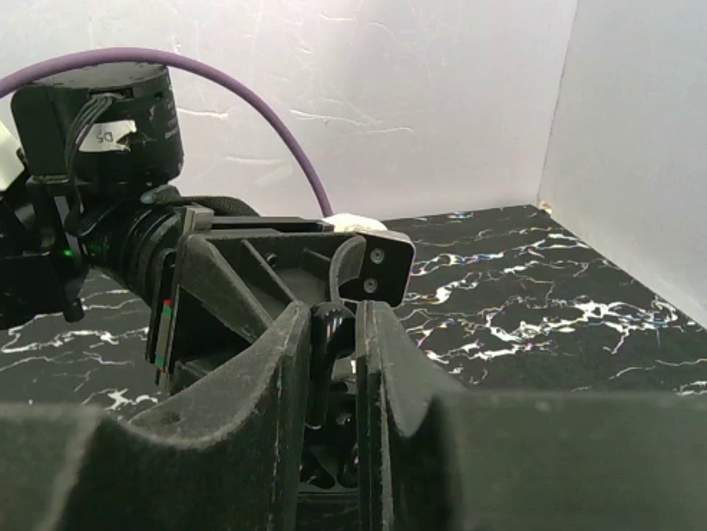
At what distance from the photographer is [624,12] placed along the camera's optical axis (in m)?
0.64

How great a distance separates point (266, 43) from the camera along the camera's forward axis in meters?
0.62

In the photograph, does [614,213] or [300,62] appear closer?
[300,62]

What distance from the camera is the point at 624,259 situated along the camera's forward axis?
0.68 m

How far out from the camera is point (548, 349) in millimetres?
521

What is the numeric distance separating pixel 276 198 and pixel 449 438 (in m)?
0.69

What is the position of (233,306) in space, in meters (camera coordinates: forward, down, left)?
(0.199, 0.014, 0.042)

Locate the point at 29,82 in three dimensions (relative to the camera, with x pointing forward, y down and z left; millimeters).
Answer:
(249, -81, 144)

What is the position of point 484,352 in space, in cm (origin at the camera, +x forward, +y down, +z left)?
(51.5, 7.9, -11.9)

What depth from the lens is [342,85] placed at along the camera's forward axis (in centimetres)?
66.7

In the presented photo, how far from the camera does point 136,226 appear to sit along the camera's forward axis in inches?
10.78

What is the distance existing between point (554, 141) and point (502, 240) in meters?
0.19

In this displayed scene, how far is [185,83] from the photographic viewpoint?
61.3cm

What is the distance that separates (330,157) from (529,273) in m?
0.28

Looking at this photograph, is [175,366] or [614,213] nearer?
[175,366]

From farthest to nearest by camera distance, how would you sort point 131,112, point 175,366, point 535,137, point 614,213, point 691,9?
point 535,137 → point 614,213 → point 691,9 → point 131,112 → point 175,366

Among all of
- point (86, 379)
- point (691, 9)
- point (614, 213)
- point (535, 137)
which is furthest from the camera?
point (535, 137)

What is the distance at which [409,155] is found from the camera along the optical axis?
742 mm

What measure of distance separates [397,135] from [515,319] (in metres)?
0.29

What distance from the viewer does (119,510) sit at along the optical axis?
0.03m

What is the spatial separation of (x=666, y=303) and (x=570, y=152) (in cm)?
26.0

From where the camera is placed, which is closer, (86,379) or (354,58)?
(86,379)
